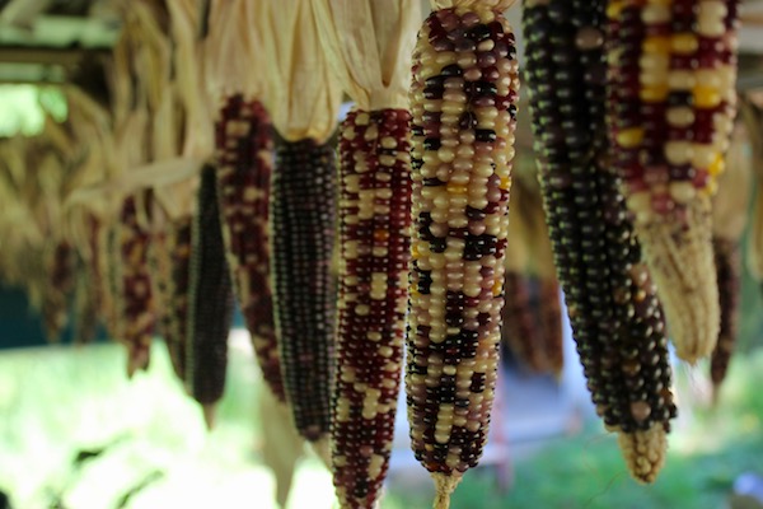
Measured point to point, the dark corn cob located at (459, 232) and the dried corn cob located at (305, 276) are 174 mm apart.
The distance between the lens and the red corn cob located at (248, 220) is 732 mm.
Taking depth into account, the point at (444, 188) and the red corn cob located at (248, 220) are 248 mm apart.
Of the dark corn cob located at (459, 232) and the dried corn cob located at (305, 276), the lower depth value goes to the dark corn cob.
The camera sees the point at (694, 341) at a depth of 426 mm.
